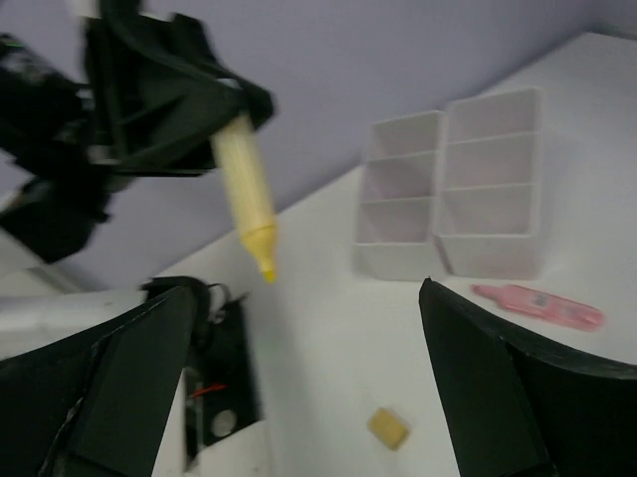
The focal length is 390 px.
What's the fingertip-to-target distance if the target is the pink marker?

Approximately 30.7 cm.

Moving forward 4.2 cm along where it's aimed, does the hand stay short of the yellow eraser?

nope

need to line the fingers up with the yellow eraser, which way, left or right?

Pretty sure it's right.

